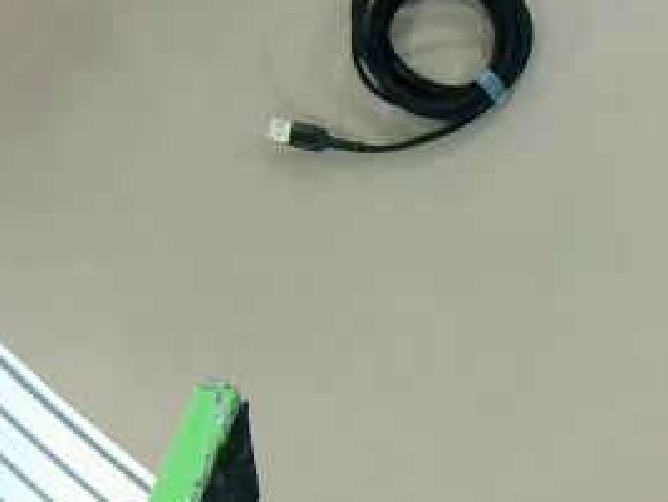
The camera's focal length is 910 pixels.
[INFO] the spot at (631, 119) observed depth: 52.6 centimeters
[INFO] the spot at (126, 422) depth: 52.9 centimeters
[INFO] the spot at (212, 151) / the spot at (576, 375) distance: 25.2 centimeters
[INFO] sensor-to-spot at (362, 174) distance: 53.7 centimeters
